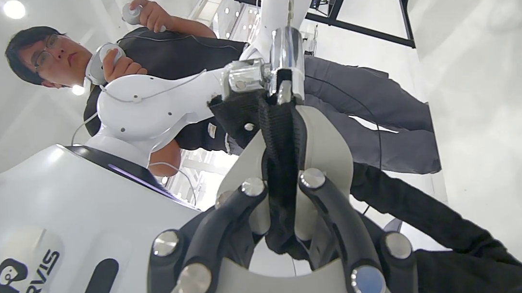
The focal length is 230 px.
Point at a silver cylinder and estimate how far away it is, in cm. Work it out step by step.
Location: (285, 52)
Edges: (270, 64), (304, 65)
Span in pixels = √((304 - 270)² + (65 - 64)²) = 34 px
Real span ≈ 1.8 cm
Depth = focal length × real span / span in pixels = 230 × 1.8 / 34 = 12.2 cm
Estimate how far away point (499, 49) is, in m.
0.292
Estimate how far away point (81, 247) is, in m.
0.217
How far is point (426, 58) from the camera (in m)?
0.449
